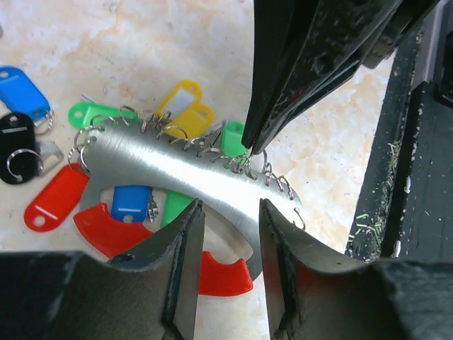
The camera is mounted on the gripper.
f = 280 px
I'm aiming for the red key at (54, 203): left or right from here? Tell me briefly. Hmm, left.
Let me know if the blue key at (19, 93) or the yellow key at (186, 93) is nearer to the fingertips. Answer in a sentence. It's the yellow key that's closer.
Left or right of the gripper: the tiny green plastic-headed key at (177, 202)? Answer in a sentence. I'm going with left.
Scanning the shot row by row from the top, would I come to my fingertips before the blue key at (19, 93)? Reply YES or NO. NO.
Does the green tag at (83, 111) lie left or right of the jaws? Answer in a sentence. That's left.
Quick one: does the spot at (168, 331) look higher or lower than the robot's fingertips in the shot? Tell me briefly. In the shot, the spot at (168, 331) appears lower than the robot's fingertips.
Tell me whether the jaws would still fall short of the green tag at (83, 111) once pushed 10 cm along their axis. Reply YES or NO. NO.
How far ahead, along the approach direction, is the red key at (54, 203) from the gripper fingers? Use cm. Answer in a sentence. The red key at (54, 203) is 1.0 cm ahead.
